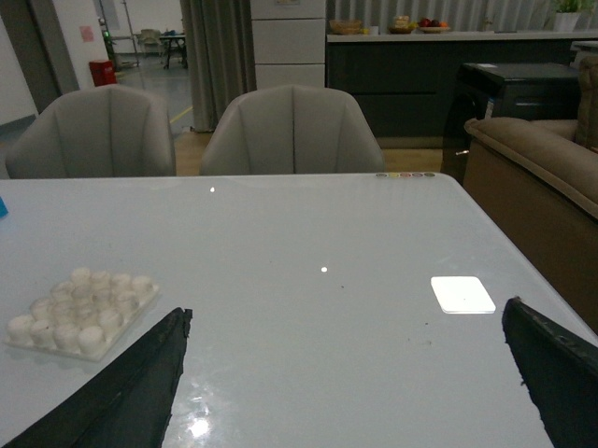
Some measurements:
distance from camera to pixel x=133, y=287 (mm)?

From the lens, pixel x=133, y=287 is about 481 mm away.

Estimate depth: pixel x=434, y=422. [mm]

Looking through the camera, pixel x=434, y=422 is about 350 mm away.

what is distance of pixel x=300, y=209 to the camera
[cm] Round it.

Pixel x=300, y=209 is at a depth of 74 cm.

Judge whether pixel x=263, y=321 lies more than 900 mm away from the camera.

no

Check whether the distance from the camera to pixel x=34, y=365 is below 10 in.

no

